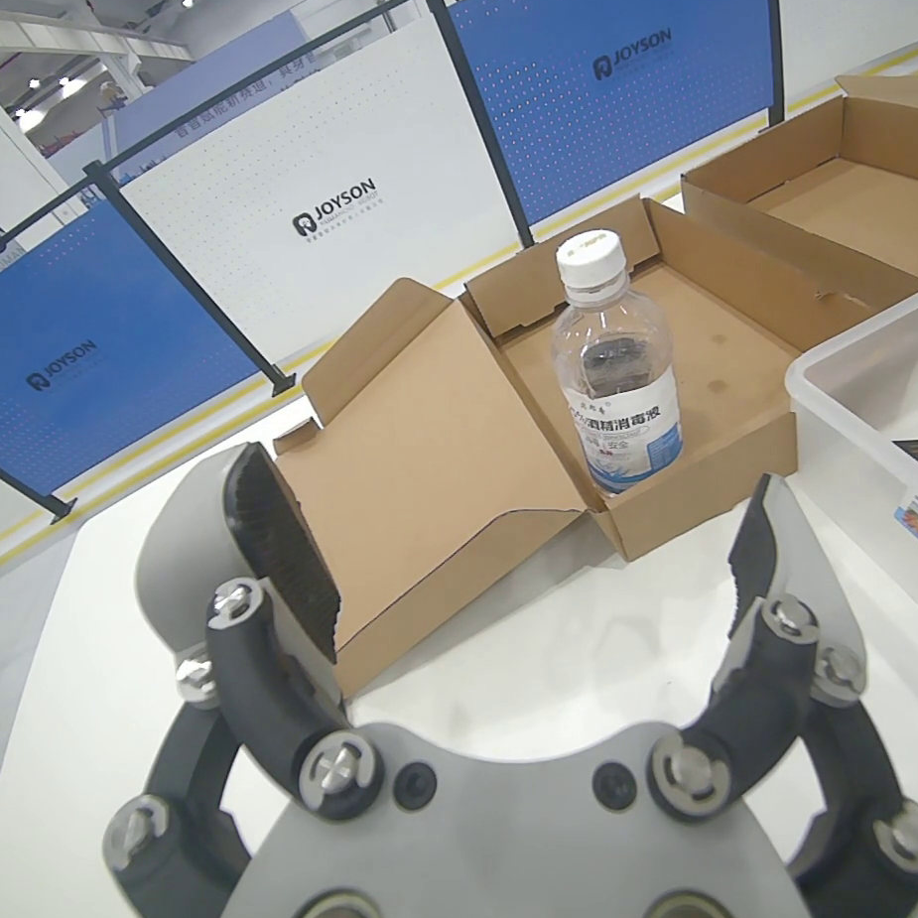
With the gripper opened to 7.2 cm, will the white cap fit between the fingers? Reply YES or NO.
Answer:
YES
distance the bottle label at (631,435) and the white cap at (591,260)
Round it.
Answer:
10 cm
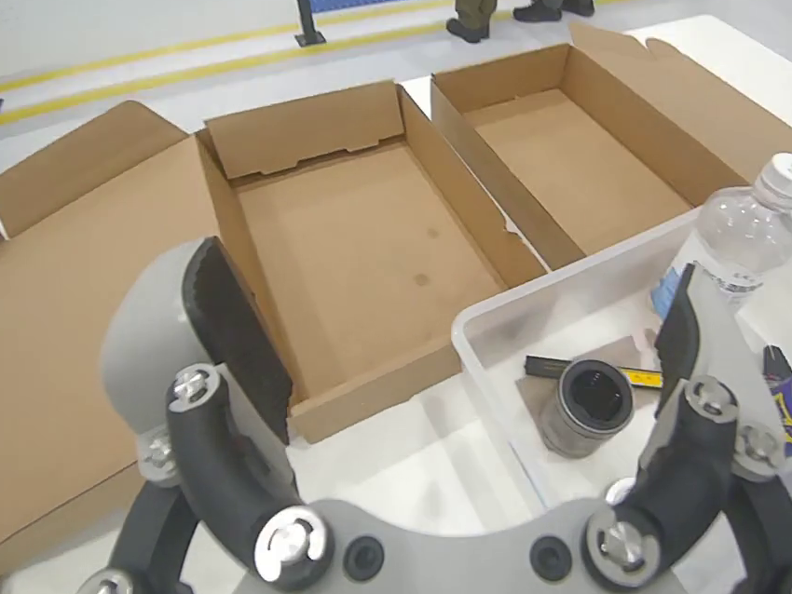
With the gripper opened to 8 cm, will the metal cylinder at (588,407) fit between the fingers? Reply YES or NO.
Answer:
YES
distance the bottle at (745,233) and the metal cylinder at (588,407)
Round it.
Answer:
16 cm
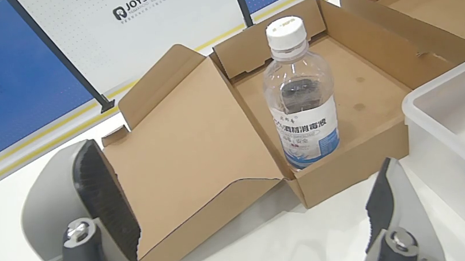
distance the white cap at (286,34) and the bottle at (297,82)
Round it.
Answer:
4 cm
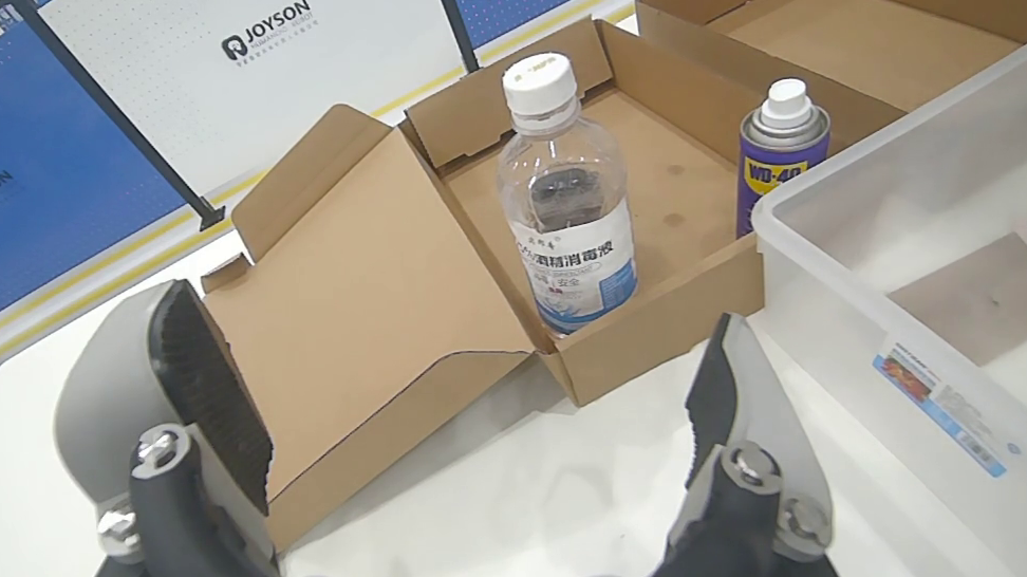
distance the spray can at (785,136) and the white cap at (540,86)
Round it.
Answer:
15 cm
